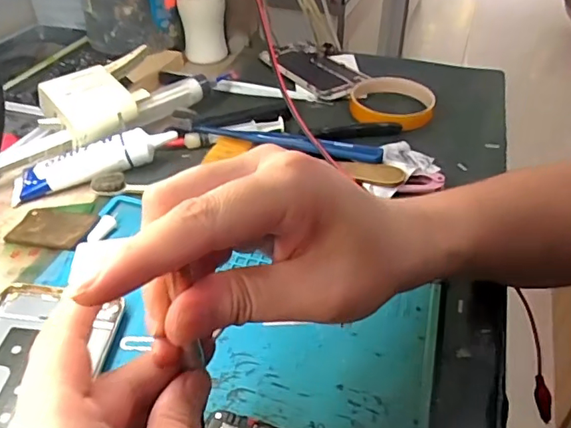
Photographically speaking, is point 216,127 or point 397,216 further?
point 216,127

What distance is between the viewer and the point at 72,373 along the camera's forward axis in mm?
169

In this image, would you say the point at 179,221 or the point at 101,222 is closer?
the point at 179,221

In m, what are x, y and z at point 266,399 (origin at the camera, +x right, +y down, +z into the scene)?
(-0.010, 0.096, 0.274)

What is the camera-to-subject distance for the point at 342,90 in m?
0.542

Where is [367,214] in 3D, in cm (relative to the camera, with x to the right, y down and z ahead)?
(3.2, 0.0, 20.7)

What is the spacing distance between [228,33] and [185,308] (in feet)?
1.630

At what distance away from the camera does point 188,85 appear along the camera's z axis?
49.3cm

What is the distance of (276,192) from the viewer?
0.184 metres

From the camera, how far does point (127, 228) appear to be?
377 mm

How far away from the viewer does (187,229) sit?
17.0cm

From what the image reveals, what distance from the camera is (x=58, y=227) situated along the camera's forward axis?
371 mm

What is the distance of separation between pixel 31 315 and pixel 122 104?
0.206 m

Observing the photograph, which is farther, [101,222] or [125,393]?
[101,222]

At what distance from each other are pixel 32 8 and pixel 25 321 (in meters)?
0.509

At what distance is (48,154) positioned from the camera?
1.385 feet

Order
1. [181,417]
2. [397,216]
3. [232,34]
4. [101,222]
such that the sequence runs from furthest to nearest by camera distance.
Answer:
1. [232,34]
2. [101,222]
3. [397,216]
4. [181,417]

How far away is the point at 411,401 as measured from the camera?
272mm

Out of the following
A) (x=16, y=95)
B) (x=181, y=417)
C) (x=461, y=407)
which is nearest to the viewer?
(x=181, y=417)

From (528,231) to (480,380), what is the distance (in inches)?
3.32

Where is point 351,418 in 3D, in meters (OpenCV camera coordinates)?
(0.033, 0.103, 0.266)

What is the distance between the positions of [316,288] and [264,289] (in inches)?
0.79

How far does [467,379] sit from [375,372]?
0.161 feet
